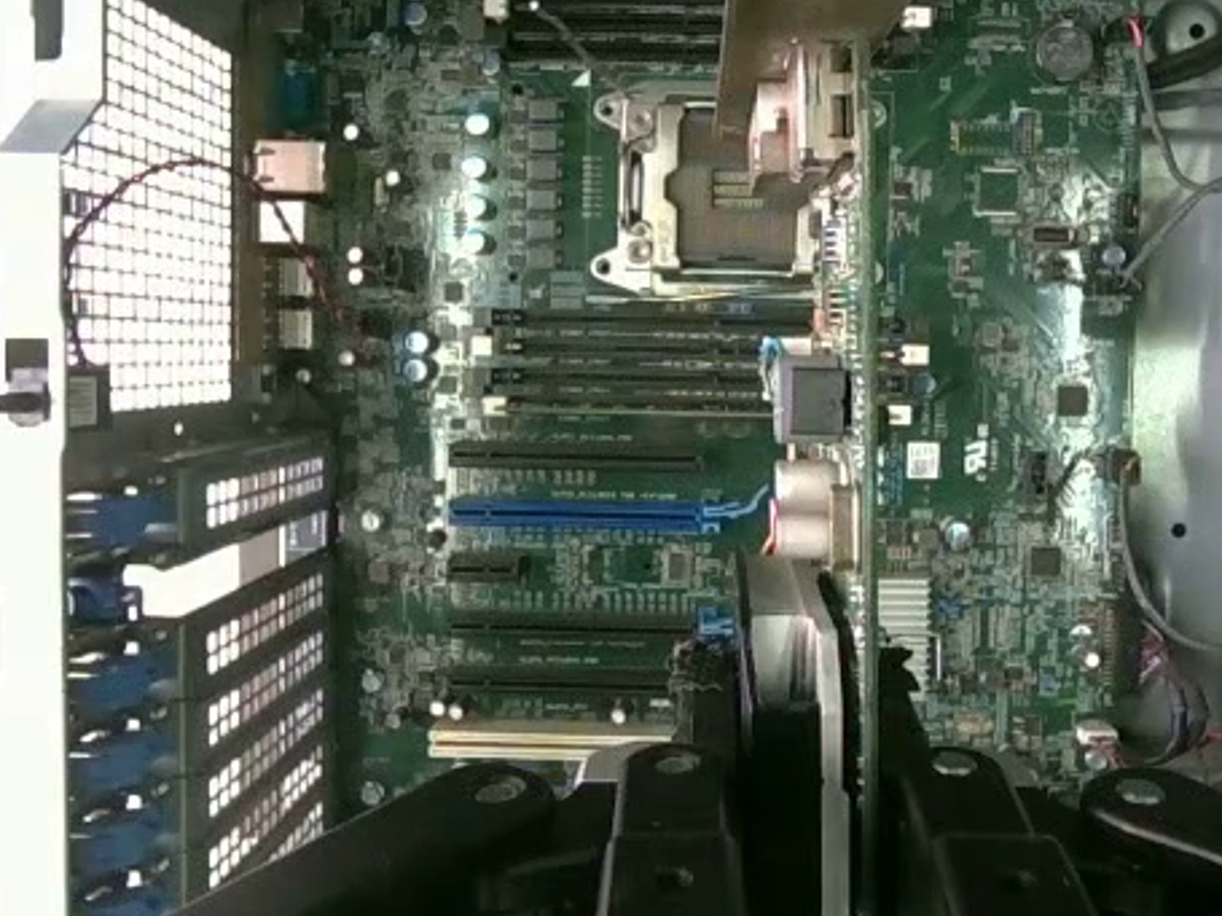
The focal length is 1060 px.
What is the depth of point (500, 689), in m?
0.38
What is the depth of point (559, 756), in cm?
37.2
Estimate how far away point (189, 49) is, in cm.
31.1
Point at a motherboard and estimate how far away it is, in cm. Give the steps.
Pixel: (608, 350)
Endpoints: (310, 370), (1126, 370)
Span in pixels = 1126 - 310 = 816 px
True span ≈ 29.3 cm
Depth = focal length * true span / span in pixels = 1060 * 29.3 / 816 = 38.1 cm
